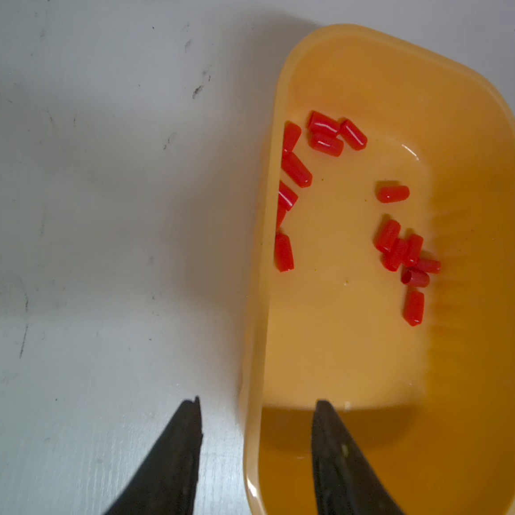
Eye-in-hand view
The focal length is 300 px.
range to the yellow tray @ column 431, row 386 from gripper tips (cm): 17.3
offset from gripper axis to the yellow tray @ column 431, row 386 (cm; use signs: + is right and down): 12.3, 8.9
